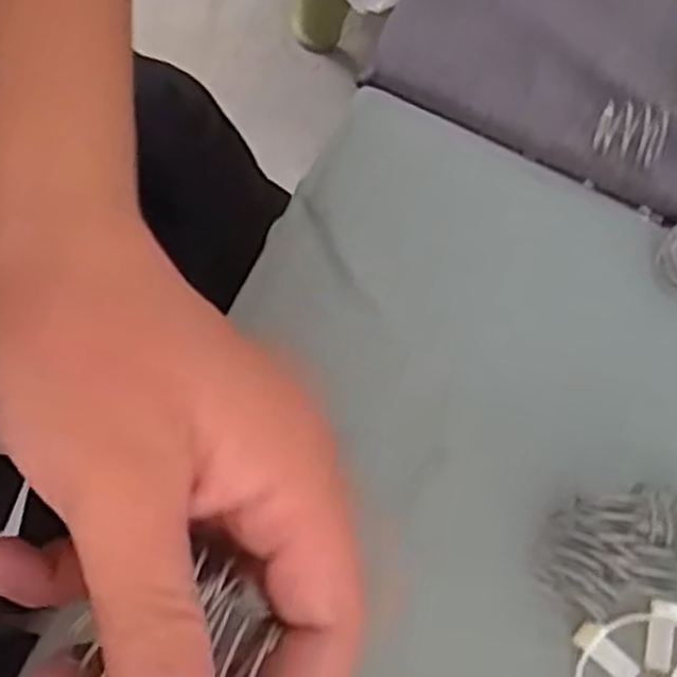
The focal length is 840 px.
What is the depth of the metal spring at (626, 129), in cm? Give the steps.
Edges: (597, 119), (666, 141)
Physical span ≈ 2.7 cm
Span in pixels = √((666 − 597)² + (141 − 119)²) = 72 px
Depth = focal length × physical span / span in pixels = 840 × 2.7 / 72 = 31.5 cm
